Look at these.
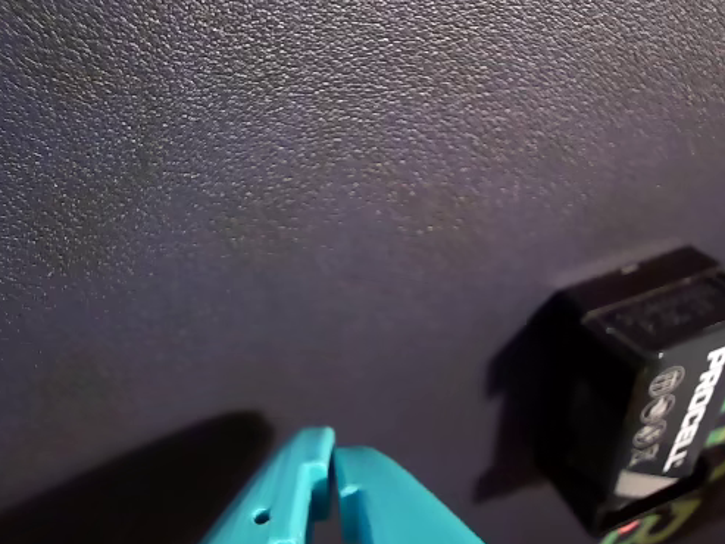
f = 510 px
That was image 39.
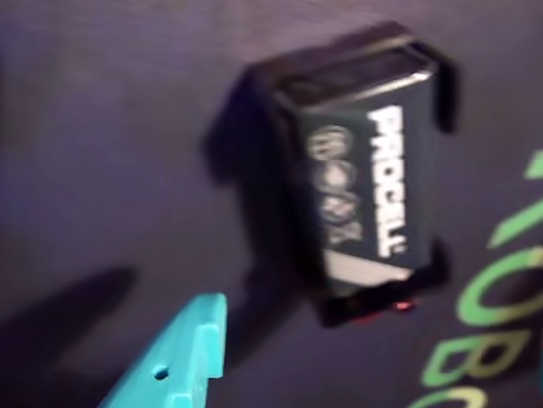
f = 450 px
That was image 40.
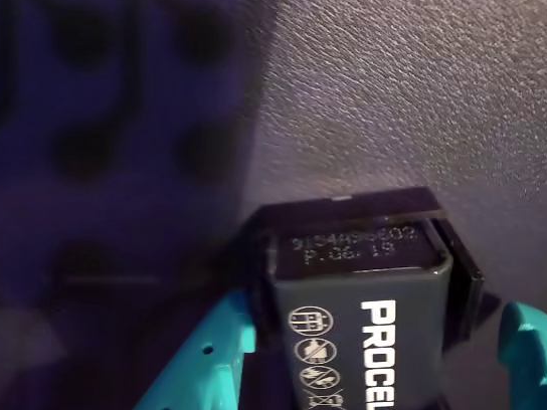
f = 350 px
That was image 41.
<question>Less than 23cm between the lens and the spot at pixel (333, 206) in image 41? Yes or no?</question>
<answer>yes</answer>
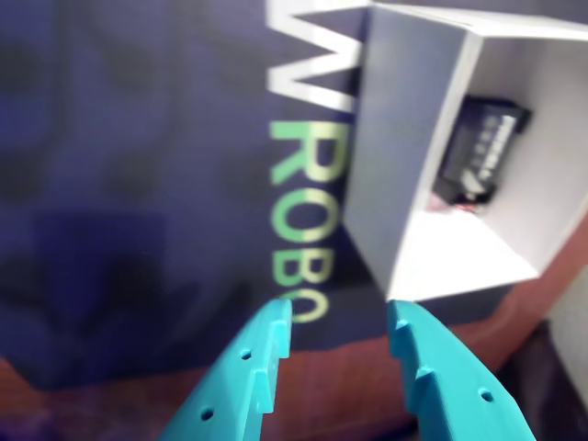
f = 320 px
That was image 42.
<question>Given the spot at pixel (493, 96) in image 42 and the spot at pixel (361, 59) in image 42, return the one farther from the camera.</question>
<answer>spot at pixel (493, 96) in image 42</answer>
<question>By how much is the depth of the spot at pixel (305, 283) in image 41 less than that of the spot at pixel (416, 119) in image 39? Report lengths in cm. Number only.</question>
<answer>3</answer>
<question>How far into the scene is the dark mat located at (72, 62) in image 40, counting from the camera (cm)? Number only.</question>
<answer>11</answer>
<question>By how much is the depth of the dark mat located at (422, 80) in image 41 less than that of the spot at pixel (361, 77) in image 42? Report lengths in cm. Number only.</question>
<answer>7</answer>
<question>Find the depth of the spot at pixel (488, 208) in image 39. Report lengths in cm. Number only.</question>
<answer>13</answer>
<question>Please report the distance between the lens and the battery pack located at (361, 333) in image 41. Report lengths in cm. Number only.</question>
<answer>9</answer>
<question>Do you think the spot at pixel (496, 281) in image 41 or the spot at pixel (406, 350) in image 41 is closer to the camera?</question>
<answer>spot at pixel (406, 350) in image 41</answer>
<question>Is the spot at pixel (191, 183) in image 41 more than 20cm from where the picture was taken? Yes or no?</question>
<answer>no</answer>
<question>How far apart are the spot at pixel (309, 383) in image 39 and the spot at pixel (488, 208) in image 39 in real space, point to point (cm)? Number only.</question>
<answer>6</answer>
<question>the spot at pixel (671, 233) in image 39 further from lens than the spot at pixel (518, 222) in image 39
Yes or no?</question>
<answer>yes</answer>
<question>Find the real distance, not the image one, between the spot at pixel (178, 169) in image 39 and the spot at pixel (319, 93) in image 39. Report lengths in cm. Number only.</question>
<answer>3</answer>
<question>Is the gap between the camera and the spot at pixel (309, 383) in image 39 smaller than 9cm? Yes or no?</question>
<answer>no</answer>
